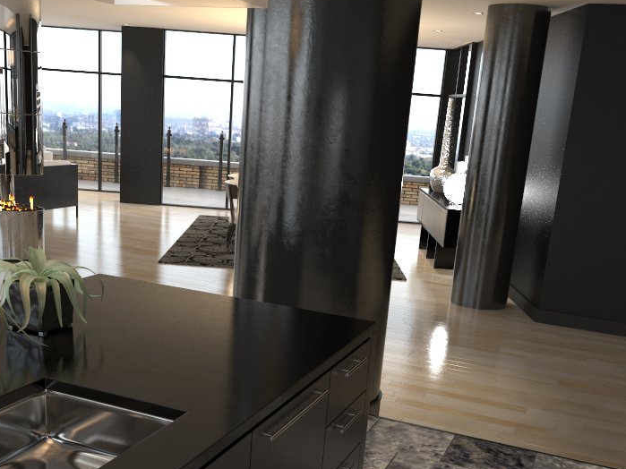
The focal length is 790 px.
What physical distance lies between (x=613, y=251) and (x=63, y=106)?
10.3 m

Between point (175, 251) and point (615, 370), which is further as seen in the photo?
point (175, 251)

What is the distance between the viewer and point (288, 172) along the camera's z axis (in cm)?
385

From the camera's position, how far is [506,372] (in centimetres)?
574

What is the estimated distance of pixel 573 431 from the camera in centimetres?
470

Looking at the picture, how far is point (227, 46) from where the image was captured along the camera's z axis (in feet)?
42.0

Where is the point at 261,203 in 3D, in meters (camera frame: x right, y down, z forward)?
(-0.25, -0.15, 3.91)

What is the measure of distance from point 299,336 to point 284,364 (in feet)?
0.95

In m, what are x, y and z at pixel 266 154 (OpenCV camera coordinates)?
(-0.22, -0.38, 3.87)

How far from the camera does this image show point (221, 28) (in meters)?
11.9

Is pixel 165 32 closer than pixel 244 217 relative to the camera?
No

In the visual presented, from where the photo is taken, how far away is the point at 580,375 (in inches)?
229

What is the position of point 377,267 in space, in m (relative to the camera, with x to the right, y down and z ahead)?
(0.33, 0.17, 4.12)

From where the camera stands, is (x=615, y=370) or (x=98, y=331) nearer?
(x=98, y=331)

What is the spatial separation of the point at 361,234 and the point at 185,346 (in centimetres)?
184

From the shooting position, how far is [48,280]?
2.32 m

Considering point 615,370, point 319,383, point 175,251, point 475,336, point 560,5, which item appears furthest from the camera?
point 175,251

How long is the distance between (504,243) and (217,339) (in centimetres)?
556

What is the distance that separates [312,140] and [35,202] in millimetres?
7474

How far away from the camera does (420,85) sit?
1289cm

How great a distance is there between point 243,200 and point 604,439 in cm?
258

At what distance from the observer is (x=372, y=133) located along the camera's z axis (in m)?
3.93

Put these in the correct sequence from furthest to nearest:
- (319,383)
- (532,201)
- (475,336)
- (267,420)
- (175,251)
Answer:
(175,251) → (532,201) → (475,336) → (319,383) → (267,420)
